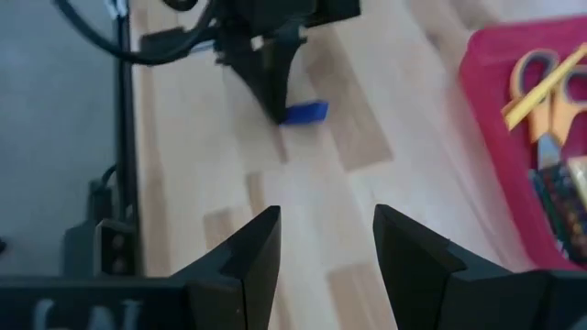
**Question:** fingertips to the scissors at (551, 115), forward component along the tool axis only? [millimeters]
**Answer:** approximately 164 mm

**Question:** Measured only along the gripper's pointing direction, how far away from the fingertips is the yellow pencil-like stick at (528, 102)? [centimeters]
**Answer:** approximately 17 cm

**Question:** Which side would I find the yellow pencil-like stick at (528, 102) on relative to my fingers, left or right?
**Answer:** right

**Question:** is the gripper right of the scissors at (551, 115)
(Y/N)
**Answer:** N

